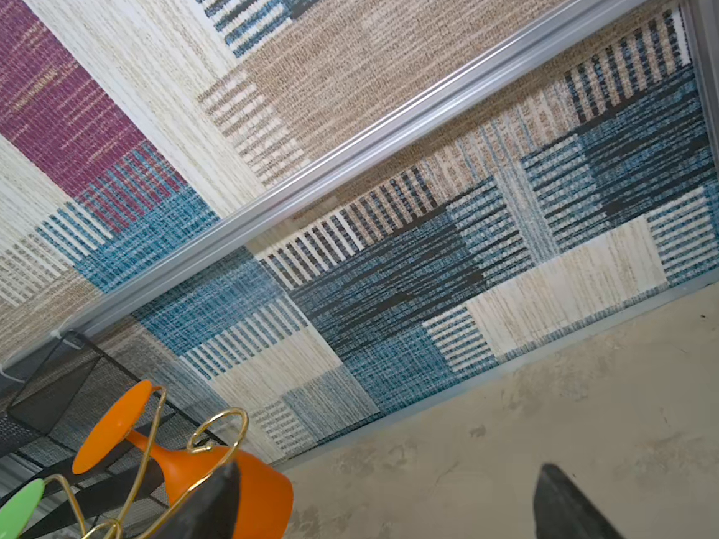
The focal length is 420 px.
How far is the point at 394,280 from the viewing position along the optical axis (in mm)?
590

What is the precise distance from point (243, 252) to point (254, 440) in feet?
1.172

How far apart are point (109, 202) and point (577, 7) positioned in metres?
0.546

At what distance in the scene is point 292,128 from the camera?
19.10 inches

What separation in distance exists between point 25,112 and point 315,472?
1.941 feet

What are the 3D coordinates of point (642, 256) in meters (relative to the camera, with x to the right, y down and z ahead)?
(0.381, -0.017, 0.539)

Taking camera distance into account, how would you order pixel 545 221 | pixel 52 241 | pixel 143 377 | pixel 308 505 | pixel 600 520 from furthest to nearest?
pixel 143 377 → pixel 308 505 → pixel 52 241 → pixel 545 221 → pixel 600 520

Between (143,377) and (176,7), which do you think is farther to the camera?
(143,377)

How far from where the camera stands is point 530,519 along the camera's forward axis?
1.472ft

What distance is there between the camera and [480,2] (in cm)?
40.7

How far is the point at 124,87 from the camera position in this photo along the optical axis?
1.523 ft

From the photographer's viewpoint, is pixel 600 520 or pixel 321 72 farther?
pixel 321 72

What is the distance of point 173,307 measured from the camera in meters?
0.632

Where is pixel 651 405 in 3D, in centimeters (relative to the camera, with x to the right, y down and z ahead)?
(32.6, 14.2, 45.1)

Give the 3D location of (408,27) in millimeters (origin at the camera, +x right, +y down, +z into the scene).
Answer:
(51, -234, 422)

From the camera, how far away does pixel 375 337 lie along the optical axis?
0.641m

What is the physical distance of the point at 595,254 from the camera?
1.790ft

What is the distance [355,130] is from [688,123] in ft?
1.258

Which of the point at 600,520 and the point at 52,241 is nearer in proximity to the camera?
the point at 600,520

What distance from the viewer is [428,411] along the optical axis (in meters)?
0.637

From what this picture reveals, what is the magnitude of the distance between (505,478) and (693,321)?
0.288 meters

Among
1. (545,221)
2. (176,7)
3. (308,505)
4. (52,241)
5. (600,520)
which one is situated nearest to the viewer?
(600,520)

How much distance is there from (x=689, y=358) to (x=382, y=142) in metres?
0.418
